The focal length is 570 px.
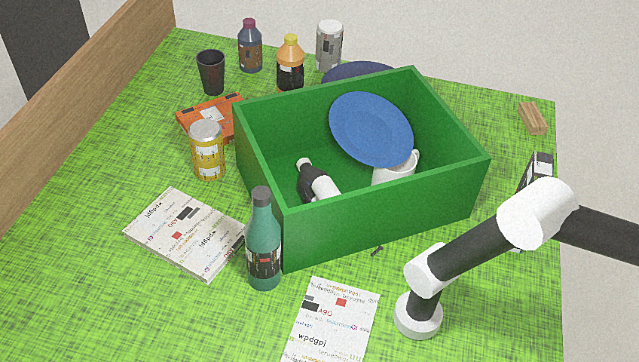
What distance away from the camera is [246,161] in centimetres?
111.0

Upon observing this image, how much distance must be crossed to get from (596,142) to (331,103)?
171.0 centimetres

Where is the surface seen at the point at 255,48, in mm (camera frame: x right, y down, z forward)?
(-158, -324, 1405)

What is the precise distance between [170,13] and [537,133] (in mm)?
992

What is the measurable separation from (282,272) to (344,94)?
37.4 centimetres

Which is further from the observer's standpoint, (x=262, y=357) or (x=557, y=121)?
(x=557, y=121)

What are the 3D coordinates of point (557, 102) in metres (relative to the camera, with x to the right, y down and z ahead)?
(1.091, -0.361, 2.632)

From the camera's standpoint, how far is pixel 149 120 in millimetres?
1316

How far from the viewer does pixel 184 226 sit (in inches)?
42.96

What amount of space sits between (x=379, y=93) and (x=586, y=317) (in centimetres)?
116.1

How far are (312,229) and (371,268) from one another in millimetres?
161

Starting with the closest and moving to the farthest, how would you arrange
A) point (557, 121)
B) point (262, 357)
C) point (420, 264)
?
point (420, 264) < point (262, 357) < point (557, 121)

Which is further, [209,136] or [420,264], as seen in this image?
[209,136]

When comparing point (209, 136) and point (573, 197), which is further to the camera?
point (209, 136)

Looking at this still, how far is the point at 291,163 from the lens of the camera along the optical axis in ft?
4.068

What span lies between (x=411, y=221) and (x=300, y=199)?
0.761 ft

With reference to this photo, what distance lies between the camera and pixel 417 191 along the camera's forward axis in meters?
1.023

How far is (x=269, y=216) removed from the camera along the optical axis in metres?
0.901

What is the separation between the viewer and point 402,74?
3.992 ft

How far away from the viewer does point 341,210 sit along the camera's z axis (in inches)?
38.40

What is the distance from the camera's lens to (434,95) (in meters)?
1.156

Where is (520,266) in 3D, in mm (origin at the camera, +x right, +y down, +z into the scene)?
(381, 162, 1087)

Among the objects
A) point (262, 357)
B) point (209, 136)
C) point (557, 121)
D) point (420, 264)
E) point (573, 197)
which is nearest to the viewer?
point (573, 197)
